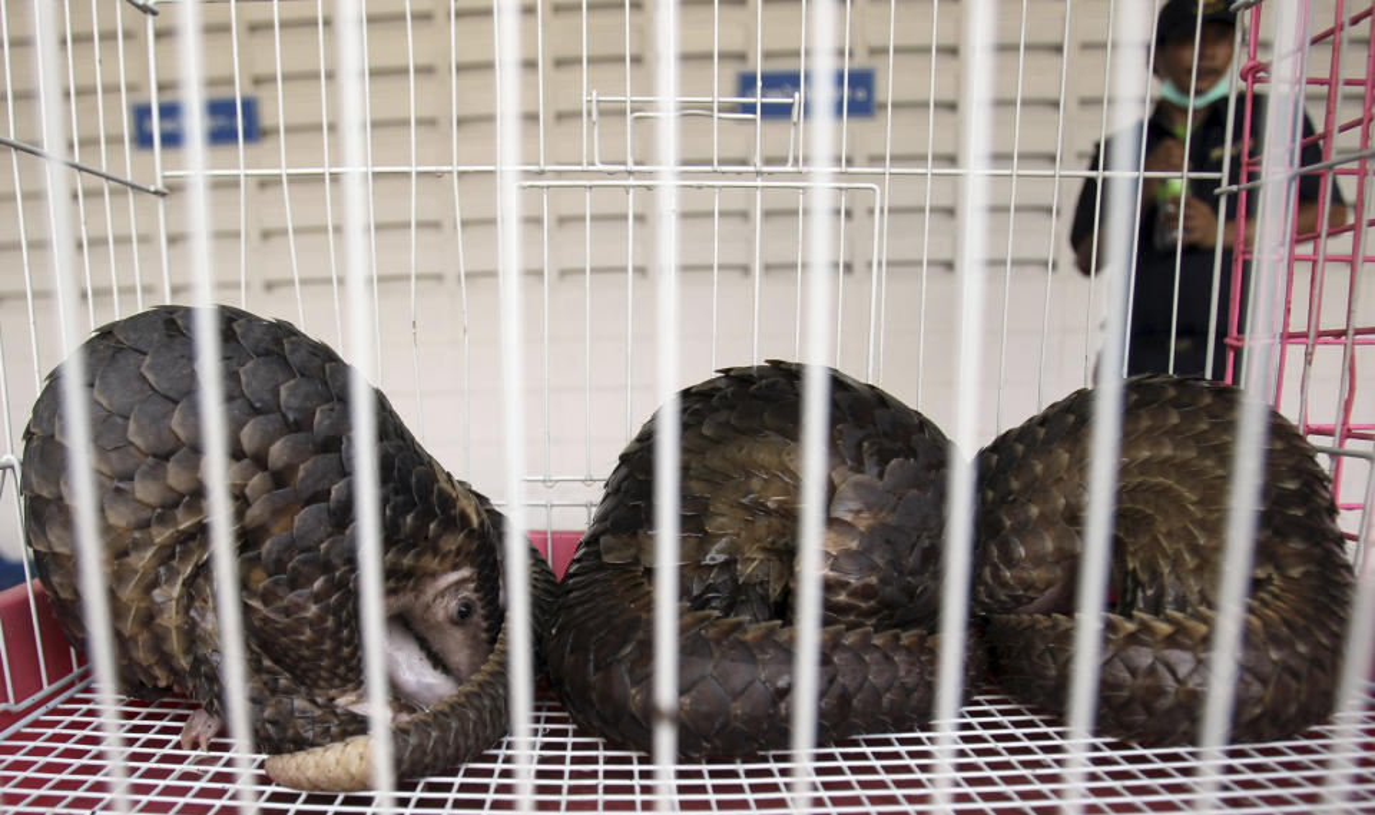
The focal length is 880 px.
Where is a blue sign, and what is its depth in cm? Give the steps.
Location: (794, 85)
Opposite edges: (738, 92), (872, 90)
Span in pixels = sqrt((872 - 738)**2 + (92 - 90)**2) = 134 px
True span ~ 30.7 cm
Distance from the camera = focal length * true span / span in pixels = 880 * 30.7 / 134 = 201.6 cm
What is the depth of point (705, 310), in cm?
250.8
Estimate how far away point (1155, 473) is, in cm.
114.7
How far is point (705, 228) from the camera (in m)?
2.36
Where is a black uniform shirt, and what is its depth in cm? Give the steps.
Location: (1190, 258)
Opposite edges: (1147, 370), (1225, 100)
Span in pixels = sqrt((1225 - 1147)**2 + (370 - 100)**2) = 281 px
True span ~ 55.3 cm
Distance from the camera = focal length * true span / span in pixels = 880 * 55.3 / 281 = 173.2 cm
